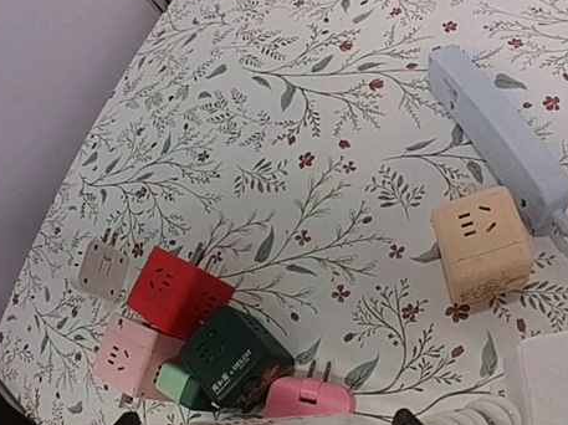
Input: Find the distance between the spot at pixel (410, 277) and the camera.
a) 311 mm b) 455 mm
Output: a
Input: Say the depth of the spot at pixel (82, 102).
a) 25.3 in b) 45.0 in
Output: a
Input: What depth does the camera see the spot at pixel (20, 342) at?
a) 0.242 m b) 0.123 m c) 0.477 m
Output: c
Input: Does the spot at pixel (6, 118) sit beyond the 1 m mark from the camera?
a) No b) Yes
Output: a
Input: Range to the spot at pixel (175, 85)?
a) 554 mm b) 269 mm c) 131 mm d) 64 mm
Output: a
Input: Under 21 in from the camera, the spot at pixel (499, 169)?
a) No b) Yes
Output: b
